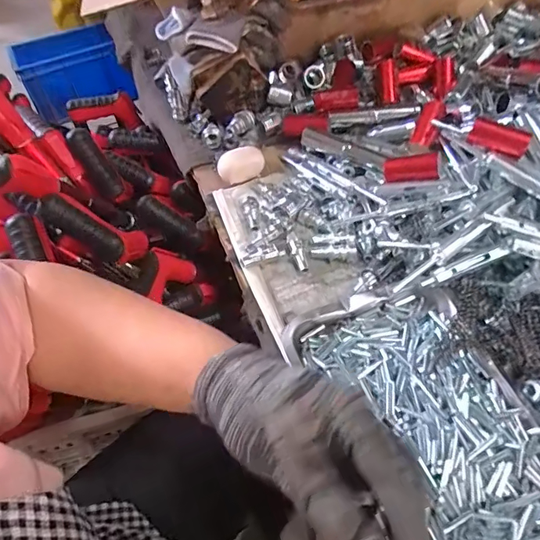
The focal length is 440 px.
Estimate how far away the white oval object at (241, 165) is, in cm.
59.0
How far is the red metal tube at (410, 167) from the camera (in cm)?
50.9
